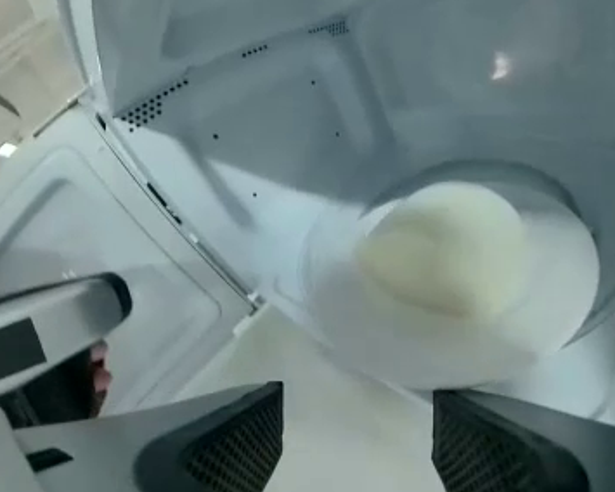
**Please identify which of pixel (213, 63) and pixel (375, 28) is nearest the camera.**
pixel (213, 63)

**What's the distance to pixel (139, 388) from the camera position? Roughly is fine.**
22 centimetres

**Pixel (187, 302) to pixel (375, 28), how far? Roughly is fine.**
33 centimetres

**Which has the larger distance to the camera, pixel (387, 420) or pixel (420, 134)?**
pixel (420, 134)

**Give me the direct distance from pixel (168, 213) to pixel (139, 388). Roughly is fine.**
17 centimetres

